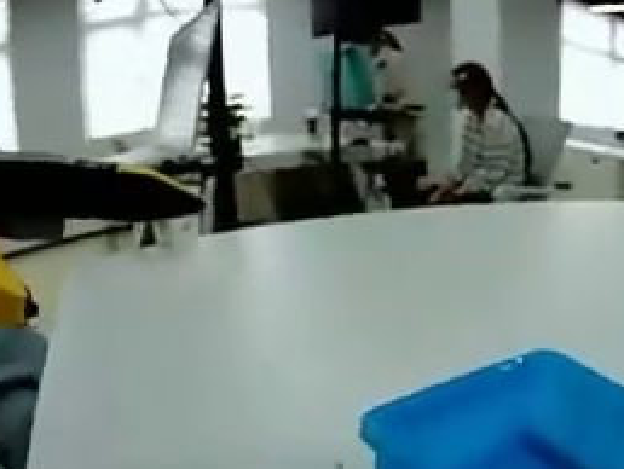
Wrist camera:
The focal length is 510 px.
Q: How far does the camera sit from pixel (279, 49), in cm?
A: 429.8
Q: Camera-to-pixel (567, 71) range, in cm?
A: 475.5
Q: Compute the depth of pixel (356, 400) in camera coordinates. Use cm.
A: 29.8
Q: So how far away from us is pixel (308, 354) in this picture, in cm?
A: 36.1
